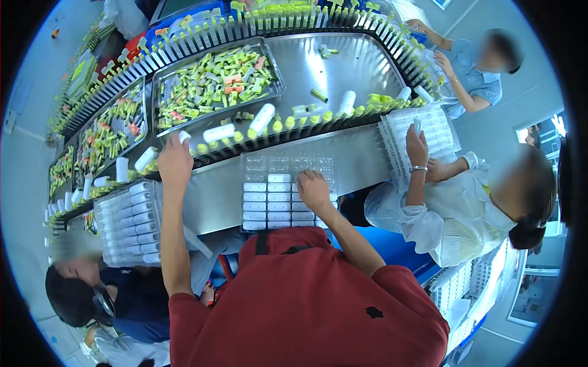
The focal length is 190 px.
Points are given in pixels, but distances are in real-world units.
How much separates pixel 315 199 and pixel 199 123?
1.756 feet

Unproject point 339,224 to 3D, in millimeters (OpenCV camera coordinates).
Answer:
(144, 117, 477)

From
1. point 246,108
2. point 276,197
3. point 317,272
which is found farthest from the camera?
point 246,108

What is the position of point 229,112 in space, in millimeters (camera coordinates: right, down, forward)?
(-222, -264, 679)

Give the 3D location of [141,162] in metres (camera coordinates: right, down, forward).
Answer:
(-0.394, -0.050, 0.400)

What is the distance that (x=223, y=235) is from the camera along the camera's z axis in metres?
0.913

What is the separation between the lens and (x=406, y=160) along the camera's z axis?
0.571 metres

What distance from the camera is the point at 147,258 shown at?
0.434 meters

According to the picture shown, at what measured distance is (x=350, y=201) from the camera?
1368 mm

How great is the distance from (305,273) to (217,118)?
63.1 cm

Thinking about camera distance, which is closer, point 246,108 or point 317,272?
point 317,272

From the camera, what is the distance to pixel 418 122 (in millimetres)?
452

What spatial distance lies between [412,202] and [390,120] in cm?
30.2

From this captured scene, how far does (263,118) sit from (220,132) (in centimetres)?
10.7

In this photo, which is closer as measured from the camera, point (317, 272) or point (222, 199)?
point (317, 272)

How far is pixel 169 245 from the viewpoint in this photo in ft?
1.137

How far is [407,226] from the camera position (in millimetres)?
482

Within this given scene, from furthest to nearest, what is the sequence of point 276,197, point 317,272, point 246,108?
point 246,108
point 276,197
point 317,272

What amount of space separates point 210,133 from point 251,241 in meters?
0.342

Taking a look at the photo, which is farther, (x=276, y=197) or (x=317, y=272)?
(x=276, y=197)

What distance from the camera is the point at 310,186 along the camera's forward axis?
550mm

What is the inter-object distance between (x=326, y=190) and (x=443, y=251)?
1.399ft

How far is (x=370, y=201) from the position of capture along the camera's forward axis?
91.9 cm
